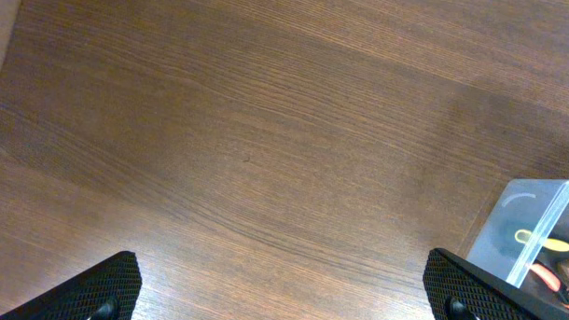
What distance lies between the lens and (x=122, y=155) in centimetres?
40.1

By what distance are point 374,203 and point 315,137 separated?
0.362ft

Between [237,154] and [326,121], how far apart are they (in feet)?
0.394

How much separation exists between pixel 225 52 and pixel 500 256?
16.75 inches

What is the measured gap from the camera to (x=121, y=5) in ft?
1.314

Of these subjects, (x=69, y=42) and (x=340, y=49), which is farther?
(x=69, y=42)

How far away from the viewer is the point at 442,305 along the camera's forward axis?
0.086 meters

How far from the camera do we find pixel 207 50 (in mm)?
392

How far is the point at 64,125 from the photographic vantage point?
1.335 feet

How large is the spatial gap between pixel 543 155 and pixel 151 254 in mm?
508

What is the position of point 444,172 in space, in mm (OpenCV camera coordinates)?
(197, 15, 371)

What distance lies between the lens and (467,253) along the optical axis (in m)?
0.370

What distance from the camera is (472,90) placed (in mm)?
368

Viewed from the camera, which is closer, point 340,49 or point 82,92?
point 340,49

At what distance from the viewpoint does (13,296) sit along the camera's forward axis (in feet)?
1.359

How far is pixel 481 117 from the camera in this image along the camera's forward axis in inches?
14.47

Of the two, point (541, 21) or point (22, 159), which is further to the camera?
point (22, 159)

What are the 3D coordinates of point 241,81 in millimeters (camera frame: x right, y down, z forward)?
(-56, -101, 389)

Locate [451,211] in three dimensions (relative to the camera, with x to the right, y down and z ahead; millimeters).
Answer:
(206, 63, 371)

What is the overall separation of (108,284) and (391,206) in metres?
0.348

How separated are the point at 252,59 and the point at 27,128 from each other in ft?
1.062
